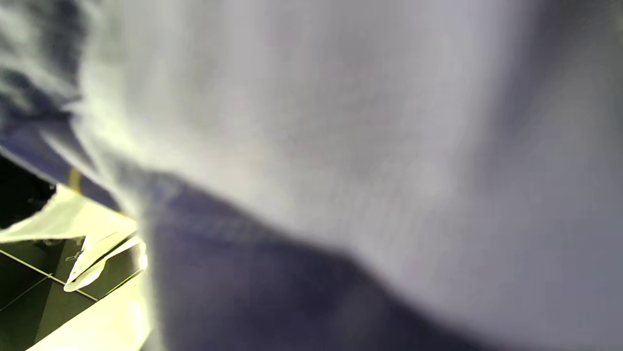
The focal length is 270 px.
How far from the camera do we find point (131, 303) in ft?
2.778

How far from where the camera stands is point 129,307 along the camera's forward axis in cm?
84.0

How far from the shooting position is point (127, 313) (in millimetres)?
832

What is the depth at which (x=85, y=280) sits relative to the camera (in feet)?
4.382
